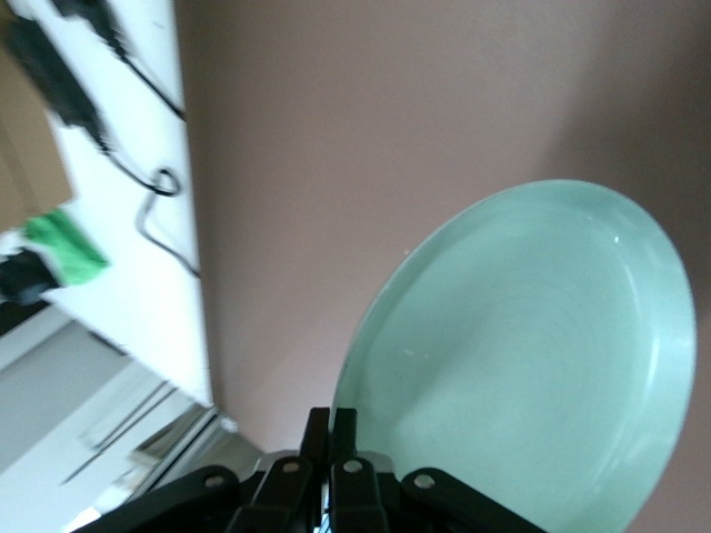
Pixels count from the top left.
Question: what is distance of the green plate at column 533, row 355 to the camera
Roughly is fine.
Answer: 192 millimetres or so.

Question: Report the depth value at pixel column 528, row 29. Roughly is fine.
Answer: About 242 millimetres.

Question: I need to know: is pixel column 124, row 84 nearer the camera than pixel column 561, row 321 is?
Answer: nope

